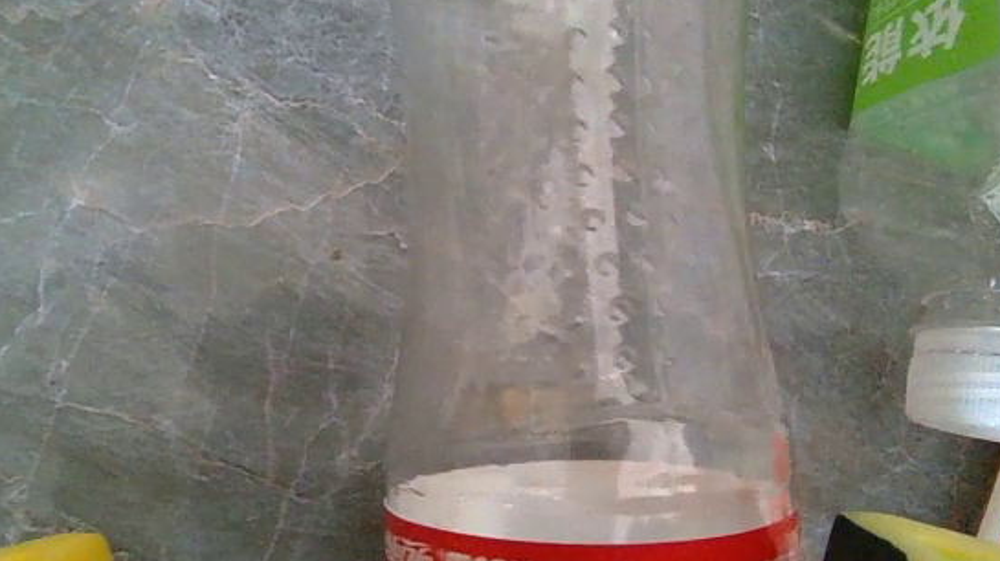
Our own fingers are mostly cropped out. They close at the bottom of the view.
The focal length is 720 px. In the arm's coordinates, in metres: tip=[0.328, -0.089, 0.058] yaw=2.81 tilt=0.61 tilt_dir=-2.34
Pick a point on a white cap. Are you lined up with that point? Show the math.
White cap: pixel (977, 380)
Spot straight below the gripper: (399, 488)
Error right in the image ≈ 0.100 m
Error up in the image ≈ 0.020 m
Image right, in the arm's axes = (cos(yaw), sin(yaw)) = (cos(2.81), sin(2.81)) = (-0.946, 0.326)
Image up, in the arm's axes = (-sin(yaw), cos(yaw)) = (-0.326, -0.946)
Move = error right * image right + error up * image up = 0.100 * (-0.946, 0.326) + 0.020 * (-0.326, -0.946) = (-0.101, 0.014) m
New position = tip + move = (0.328, -0.089) + (-0.101, 0.014) = (0.227, -0.075) m
Distance to move = sqrt((-0.101)^2 + 0.014^2) = 0.102 m
Lined up (within 0.02 m)? 0.102 >= 0.02, so no
